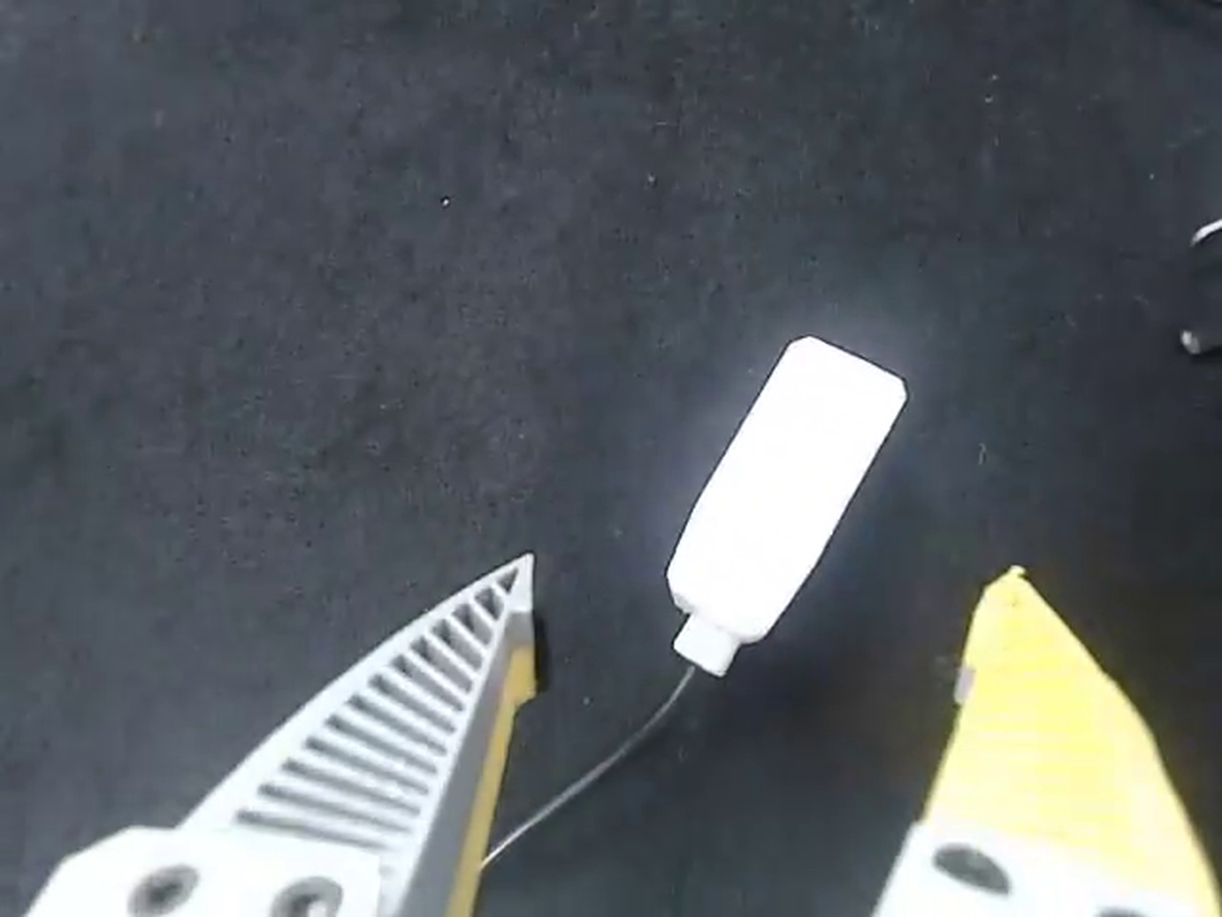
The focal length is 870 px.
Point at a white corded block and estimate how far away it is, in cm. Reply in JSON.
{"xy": [795, 463], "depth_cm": 13.5}
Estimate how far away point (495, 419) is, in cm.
17.7
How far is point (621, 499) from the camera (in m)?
0.170
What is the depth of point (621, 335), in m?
0.178
